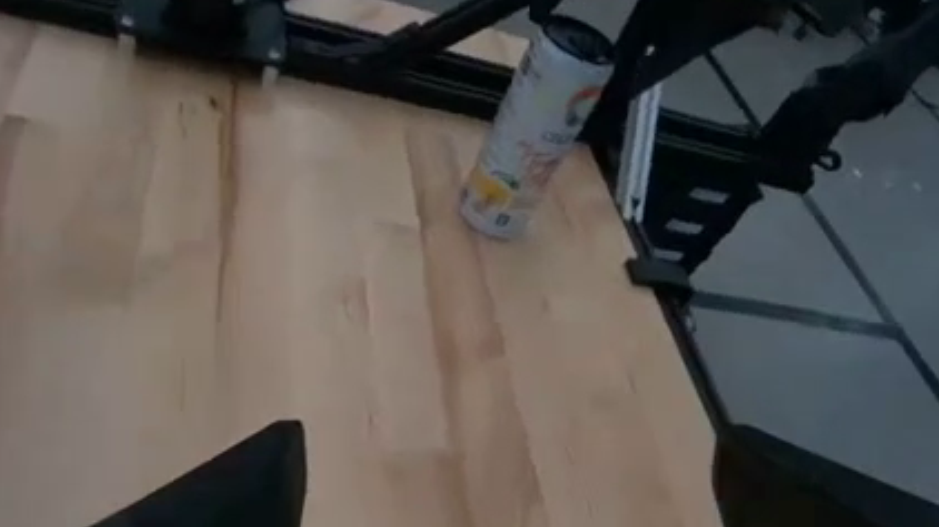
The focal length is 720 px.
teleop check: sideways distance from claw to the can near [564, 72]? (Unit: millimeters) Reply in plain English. 52 millimeters to the right, roughly.
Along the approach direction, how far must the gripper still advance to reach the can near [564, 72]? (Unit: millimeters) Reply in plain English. Roughly 388 millimeters ahead of the tips.
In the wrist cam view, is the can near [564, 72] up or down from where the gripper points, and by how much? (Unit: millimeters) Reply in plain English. Moving 59 millimeters up aligns it.
